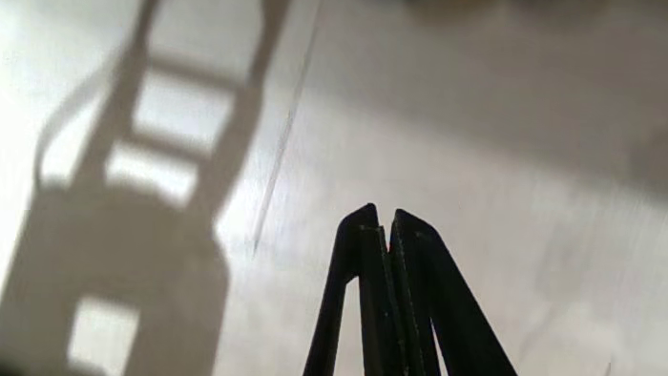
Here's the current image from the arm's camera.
Operator: depth from camera for the spot at pixel column 236, row 194
(Unit: cm) Answer in a sentence.
Robot: The range from the camera to the spot at pixel column 236, row 194 is 48.4 centimetres.
Operator: Estimate the distance from the camera to the spot at pixel column 635, row 282. (Unit: cm) Answer in a sentence.
Robot: The picture puts the spot at pixel column 635, row 282 at a depth of 44.7 centimetres.
Operator: camera to the spot at pixel column 73, row 374 distance pls
(Unit: cm) Answer in a sentence.
Robot: As far as I can tell, the spot at pixel column 73, row 374 is 50.4 centimetres from the camera.
Operator: Guess how far the spot at pixel column 163, row 215 is from the lens. (Unit: cm) Answer in a sentence.
Robot: The estimated depth of the spot at pixel column 163, row 215 from the camera is 49.1 centimetres.
Operator: how far apart the spot at pixel column 648, row 66 and the spot at pixel column 595, row 200
(Unit: cm) Answer in a sentence.
Robot: The distance separating the spot at pixel column 648, row 66 and the spot at pixel column 595, row 200 is roughly 10.1 centimetres.
Operator: How far off is the spot at pixel column 595, row 200 from whoever took this picture (cm)? Answer in a sentence.
Robot: Along the camera's viewing axis, the spot at pixel column 595, row 200 is 44.9 centimetres out.
Operator: Using depth, how far is the spot at pixel column 407, row 191 from the spot at pixel column 236, row 194 (cm)? Answer in a sentence.
Robot: Measured point to point, the spot at pixel column 407, row 191 and the spot at pixel column 236, row 194 are 13.3 centimetres apart.
